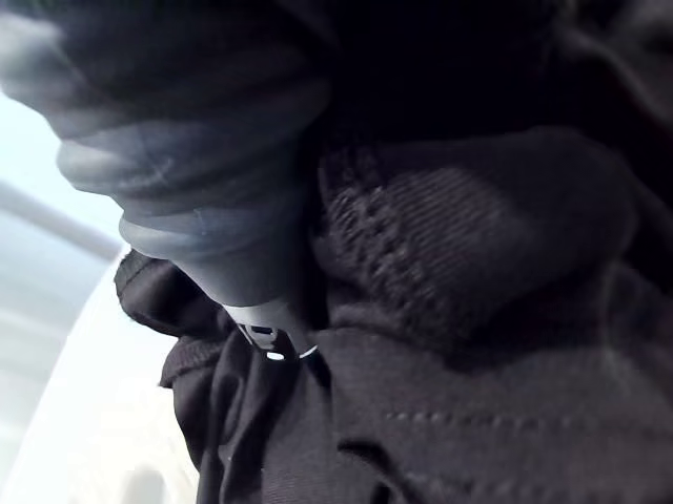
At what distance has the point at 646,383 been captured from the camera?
0.135 ft

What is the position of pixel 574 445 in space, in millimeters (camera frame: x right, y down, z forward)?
(31, 23, 39)

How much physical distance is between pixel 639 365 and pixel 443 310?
0.086 ft

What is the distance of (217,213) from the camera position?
53 mm

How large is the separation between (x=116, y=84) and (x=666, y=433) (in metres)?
0.08

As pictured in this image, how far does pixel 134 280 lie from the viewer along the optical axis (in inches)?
3.99

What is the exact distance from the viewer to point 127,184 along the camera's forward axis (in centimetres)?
4.8

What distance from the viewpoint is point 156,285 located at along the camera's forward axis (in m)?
0.10

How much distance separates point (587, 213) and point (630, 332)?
18 millimetres

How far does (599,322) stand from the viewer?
46mm

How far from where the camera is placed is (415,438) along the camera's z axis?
1.85 inches

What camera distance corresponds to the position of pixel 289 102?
4.6 cm

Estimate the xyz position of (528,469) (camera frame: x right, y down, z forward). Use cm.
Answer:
(2.5, 2.6, 4.0)

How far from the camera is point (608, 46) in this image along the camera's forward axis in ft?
0.15

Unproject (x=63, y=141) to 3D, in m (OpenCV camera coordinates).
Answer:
(-0.040, -0.018, 0.047)

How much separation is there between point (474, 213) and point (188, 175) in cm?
4.2

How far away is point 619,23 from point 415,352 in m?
0.06

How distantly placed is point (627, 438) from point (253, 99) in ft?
0.21
